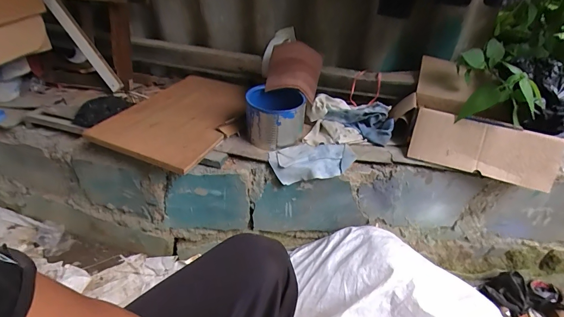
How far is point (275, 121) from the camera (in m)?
0.814
